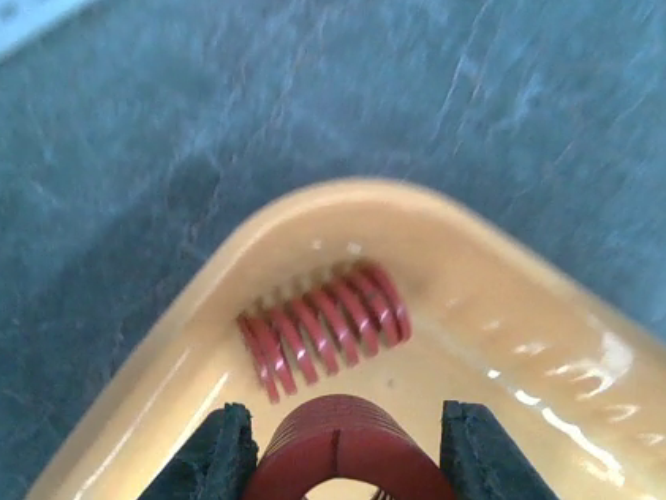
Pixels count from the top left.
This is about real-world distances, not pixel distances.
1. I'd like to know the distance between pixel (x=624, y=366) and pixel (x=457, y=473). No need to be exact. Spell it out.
One hundred thirty-two millimetres
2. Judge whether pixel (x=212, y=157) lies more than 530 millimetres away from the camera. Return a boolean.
False
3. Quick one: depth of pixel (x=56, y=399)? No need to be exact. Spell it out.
Two hundred seven millimetres
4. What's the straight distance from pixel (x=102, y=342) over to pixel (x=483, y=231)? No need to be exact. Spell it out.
One hundred thirty-four millimetres
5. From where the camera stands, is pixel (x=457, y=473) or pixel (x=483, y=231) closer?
Pixel (x=457, y=473)
